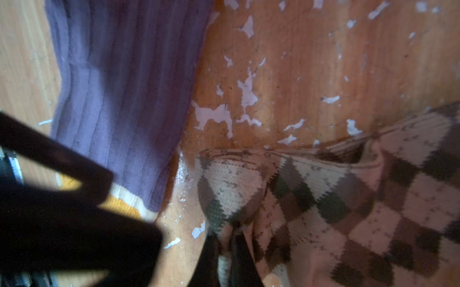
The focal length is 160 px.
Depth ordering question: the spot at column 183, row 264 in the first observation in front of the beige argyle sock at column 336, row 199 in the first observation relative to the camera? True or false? False
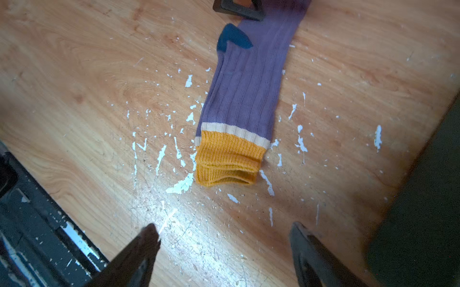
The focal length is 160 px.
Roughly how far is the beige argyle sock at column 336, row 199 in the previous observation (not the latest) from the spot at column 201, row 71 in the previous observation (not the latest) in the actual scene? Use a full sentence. The beige argyle sock at column 336, row 199 in the previous observation (not the latest) and the spot at column 201, row 71 in the previous observation (not the latest) are 3.9 inches apart.
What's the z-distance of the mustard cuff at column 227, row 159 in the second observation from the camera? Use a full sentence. The mustard cuff at column 227, row 159 in the second observation has a depth from the camera of 7.4 inches.
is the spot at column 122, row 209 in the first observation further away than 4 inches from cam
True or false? True
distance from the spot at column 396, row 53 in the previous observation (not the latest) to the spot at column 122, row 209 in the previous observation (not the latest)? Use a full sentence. As the crow flies, the spot at column 396, row 53 in the previous observation (not the latest) to the spot at column 122, row 209 in the previous observation (not the latest) is 7.5 inches.
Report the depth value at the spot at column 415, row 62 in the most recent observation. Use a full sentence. Seen from the camera, the spot at column 415, row 62 in the most recent observation lies at a depth of 8.4 inches.
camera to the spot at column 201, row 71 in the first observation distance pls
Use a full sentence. From where the picture was taken, the spot at column 201, row 71 in the first observation is about 3.9 inches away.
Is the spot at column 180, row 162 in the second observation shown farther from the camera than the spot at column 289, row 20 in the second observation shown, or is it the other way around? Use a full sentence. Seen from the camera, of the spot at column 180, row 162 in the second observation shown and the spot at column 289, row 20 in the second observation shown the further one is the spot at column 289, row 20 in the second observation shown.
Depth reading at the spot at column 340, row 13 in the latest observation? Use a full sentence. The range from the camera to the spot at column 340, row 13 in the latest observation is 9.5 inches.
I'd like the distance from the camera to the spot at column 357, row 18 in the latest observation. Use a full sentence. The spot at column 357, row 18 in the latest observation lies at roughly 9.3 inches from the camera.
